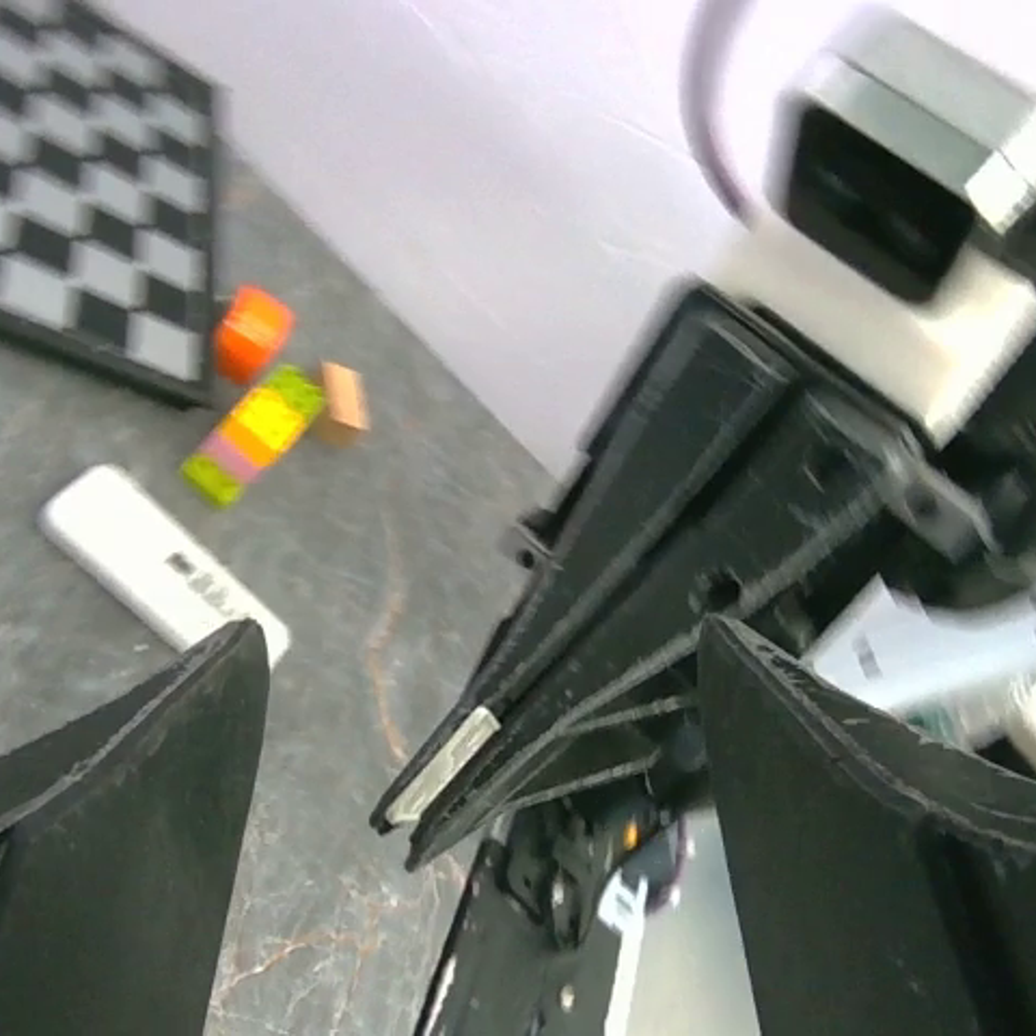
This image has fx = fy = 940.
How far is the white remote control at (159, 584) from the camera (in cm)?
45.5
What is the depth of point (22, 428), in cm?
45.8
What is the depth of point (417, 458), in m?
0.673
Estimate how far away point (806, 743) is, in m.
0.098
